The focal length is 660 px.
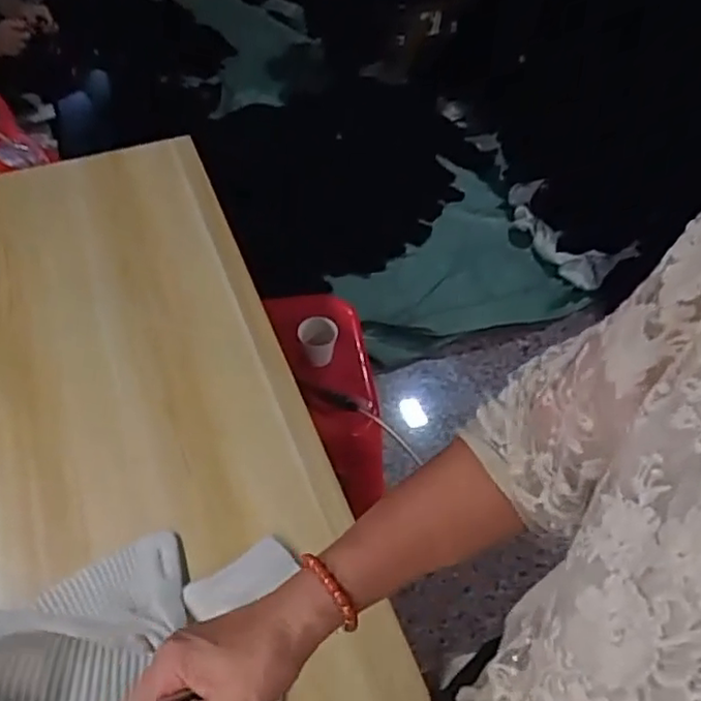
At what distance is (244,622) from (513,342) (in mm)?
1489

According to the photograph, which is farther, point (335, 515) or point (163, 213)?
point (163, 213)

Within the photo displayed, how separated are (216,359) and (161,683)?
1.708 feet

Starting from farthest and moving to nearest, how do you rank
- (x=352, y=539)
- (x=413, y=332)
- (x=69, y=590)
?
1. (x=413, y=332)
2. (x=69, y=590)
3. (x=352, y=539)

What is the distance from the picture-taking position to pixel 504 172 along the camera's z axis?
2.233 m

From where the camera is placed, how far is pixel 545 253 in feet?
6.592

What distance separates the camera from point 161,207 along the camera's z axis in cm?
93.7

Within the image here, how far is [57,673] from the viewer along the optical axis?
457 millimetres

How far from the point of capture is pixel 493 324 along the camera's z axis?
1797 mm

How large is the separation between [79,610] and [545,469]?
456mm

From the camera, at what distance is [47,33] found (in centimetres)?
164.5

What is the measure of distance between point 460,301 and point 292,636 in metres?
1.522

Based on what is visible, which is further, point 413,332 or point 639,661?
point 413,332

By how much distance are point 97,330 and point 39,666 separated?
1.515ft

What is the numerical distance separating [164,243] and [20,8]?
114.0 centimetres

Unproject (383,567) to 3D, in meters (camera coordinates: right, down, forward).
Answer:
(0.019, 0.133, 0.398)

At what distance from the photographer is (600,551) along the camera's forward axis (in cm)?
27.8

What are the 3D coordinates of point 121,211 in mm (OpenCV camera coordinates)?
(-321, -191, 923)

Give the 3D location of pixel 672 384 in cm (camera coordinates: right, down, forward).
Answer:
(12.1, 1.4, 26.0)

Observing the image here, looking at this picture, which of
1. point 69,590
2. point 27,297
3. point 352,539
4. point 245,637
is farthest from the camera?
point 27,297

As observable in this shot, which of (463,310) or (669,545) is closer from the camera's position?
(669,545)

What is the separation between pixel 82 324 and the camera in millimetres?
820

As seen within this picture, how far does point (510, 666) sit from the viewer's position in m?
0.404
